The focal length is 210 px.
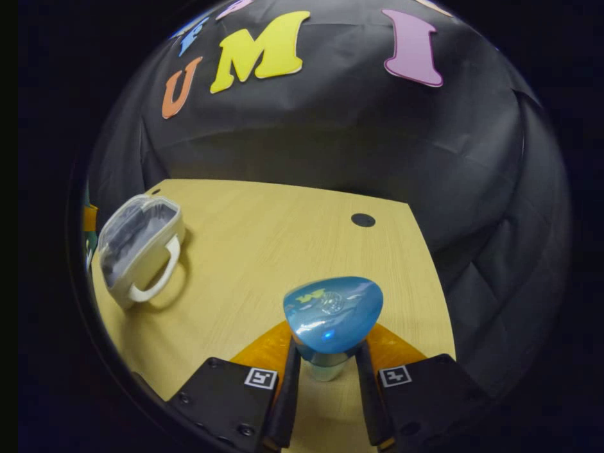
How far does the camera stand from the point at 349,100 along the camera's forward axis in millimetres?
464

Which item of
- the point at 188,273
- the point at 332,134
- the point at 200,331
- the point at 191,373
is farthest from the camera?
the point at 332,134

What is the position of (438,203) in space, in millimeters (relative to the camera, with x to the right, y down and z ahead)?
(427, -94, 566)

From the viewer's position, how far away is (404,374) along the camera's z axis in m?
0.057

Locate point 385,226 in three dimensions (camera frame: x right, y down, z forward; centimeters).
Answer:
(18.8, -0.2, 45.1)

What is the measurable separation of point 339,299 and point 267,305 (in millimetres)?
212

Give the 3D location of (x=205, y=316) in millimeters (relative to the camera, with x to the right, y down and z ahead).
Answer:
(-139, 137, 246)

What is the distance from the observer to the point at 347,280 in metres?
0.098

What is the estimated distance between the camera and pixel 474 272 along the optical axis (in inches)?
24.08

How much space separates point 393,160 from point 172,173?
783 mm

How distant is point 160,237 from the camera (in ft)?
0.989

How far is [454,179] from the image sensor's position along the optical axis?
0.506 meters

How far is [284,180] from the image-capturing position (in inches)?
25.62

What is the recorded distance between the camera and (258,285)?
30.2 centimetres

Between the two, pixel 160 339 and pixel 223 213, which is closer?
pixel 160 339

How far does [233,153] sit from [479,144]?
2.532 feet

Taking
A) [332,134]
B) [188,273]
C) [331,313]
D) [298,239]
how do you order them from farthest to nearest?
[332,134]
[298,239]
[188,273]
[331,313]

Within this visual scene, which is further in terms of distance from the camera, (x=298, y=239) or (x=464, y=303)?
(x=464, y=303)

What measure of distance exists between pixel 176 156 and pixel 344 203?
2.083 feet

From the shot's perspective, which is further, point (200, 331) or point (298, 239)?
point (298, 239)

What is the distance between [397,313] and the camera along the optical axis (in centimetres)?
25.6

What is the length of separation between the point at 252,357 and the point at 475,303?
2.888 ft

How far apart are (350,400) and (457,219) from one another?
0.691 m
